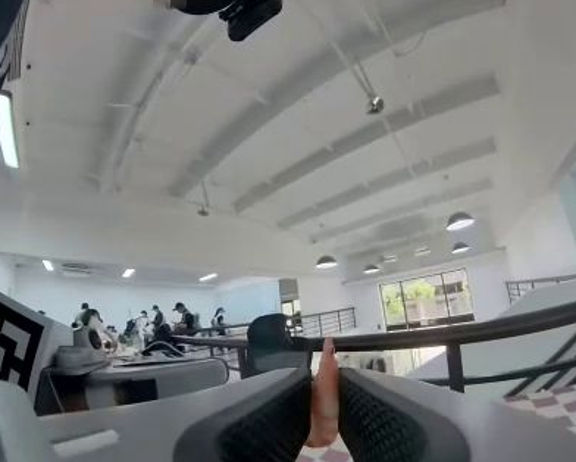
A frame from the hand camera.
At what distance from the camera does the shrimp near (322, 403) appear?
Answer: 0.09 m
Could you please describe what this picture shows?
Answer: A gripper with dark textured fingers holds a small orange-pink object in a bright, white-ceilinged hall with dark railings, while several people work in the background on the left.
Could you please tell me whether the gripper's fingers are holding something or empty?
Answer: Holding something
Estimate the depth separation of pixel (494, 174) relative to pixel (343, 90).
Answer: 0.94 m
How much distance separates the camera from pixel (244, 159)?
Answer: 3.65 m
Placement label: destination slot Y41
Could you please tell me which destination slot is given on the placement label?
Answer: The destination slot given is Y41.
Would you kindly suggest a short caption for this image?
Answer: Gripper at work in a bright hall
